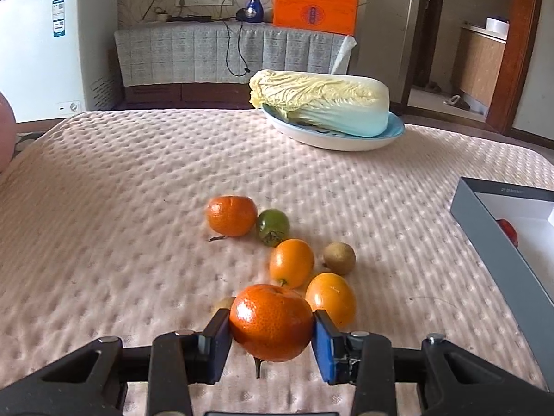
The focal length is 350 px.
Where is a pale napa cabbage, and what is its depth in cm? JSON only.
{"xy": [336, 102], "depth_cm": 41.8}
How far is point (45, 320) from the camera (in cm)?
19.2
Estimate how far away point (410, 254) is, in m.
0.276
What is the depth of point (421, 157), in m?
0.437
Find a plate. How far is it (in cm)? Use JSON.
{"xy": [305, 133], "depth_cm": 39.5}
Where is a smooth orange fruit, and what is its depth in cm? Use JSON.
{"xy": [230, 215], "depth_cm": 25.9}
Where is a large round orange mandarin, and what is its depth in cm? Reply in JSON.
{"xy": [272, 321], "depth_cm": 12.9}
